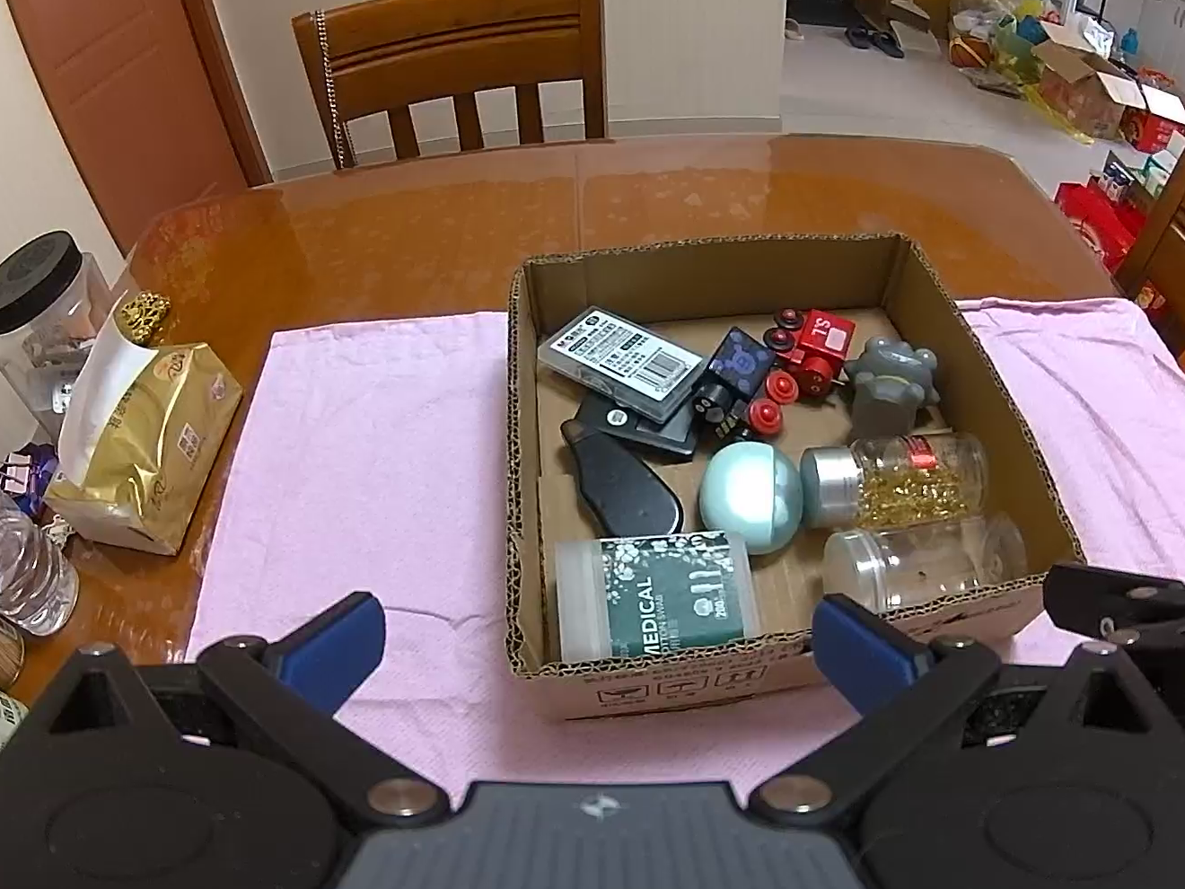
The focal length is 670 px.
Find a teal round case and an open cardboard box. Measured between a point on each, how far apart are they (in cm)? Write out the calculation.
Teal round case: pixel (749, 496), depth ≈ 30.7 cm
Open cardboard box: pixel (978, 389), depth ≈ 31.9 cm
Difference across the image ≈ 14.5 cm
Depth difference = 31.9 - 30.7 = 1.2 cm
Distance = √(difference across the image² + depth difference²) = √(14.5² + 1.2²) = 14.5 cm
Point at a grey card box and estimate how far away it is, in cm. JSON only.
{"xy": [621, 355], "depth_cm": 37.5}
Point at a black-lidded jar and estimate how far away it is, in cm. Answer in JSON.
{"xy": [38, 305], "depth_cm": 31.5}
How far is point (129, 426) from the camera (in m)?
0.332
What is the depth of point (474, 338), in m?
0.437
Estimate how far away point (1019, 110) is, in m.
2.338
